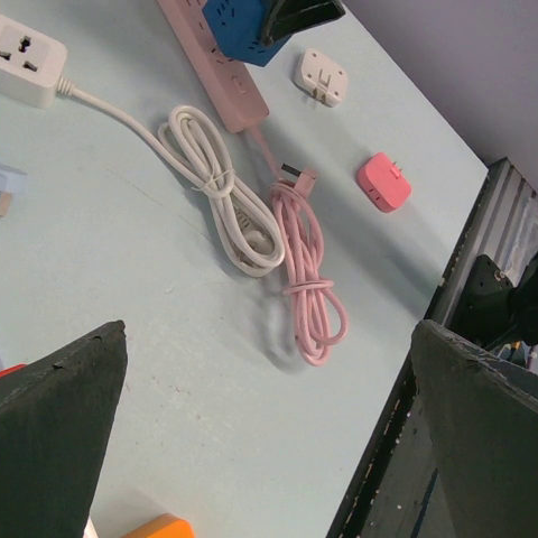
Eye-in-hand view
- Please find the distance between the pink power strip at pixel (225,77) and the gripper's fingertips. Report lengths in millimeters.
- 399 mm
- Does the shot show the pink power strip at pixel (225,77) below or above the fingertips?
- above
